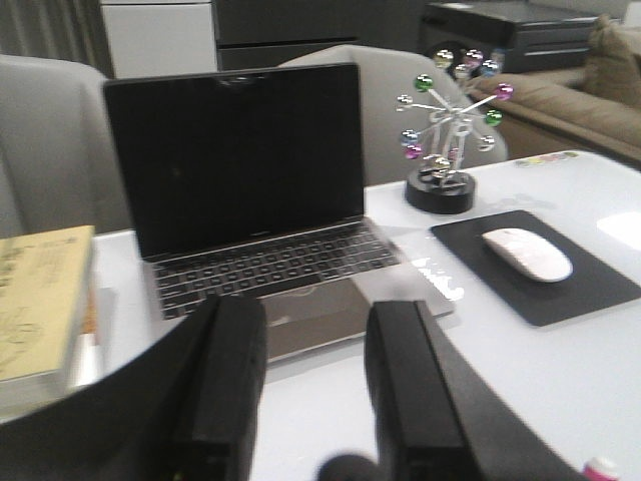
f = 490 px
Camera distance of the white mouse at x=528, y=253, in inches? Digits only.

23

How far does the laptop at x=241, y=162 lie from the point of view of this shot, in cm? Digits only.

60

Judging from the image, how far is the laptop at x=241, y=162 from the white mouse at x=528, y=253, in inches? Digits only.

14

